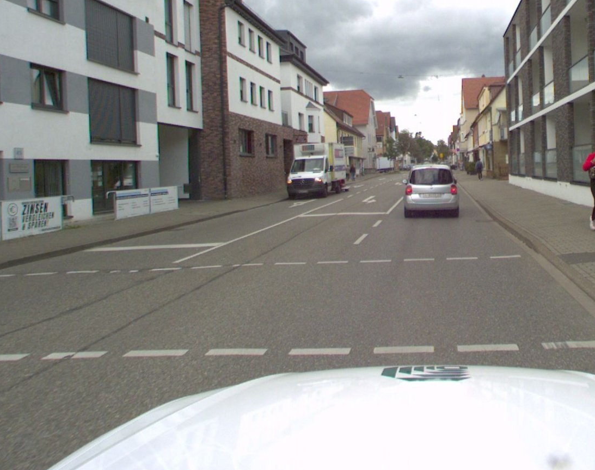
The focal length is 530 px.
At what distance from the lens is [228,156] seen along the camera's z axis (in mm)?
27251

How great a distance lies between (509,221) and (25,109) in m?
13.7

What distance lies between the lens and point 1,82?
1588 cm

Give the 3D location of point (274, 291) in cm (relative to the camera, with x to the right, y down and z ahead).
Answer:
(-22, 66, 688)

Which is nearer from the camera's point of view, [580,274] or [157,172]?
[580,274]

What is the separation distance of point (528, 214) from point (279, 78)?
25.2 m

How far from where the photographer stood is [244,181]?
29.1 metres

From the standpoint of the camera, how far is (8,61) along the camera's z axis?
52.6 ft

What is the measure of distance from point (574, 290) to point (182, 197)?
23.8 m

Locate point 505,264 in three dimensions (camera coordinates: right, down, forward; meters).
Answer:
(3.05, 0.45, 7.36)

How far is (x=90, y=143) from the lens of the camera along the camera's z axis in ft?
63.4

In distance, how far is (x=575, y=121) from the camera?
652 inches

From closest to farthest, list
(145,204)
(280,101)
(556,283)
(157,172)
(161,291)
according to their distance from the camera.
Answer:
(556,283)
(161,291)
(145,204)
(157,172)
(280,101)

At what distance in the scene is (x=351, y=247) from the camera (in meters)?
10.1

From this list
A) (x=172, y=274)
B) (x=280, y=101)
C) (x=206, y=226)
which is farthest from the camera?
(x=280, y=101)

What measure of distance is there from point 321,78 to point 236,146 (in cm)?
2149

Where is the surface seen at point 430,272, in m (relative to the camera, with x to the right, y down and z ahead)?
(1.88, 0.52, 7.27)

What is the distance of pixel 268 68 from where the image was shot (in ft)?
109

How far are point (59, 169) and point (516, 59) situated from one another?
22396 mm

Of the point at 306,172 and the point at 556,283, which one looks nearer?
the point at 556,283

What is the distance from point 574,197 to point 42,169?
57.4ft

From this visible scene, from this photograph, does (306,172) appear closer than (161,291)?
No

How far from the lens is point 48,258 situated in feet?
40.0
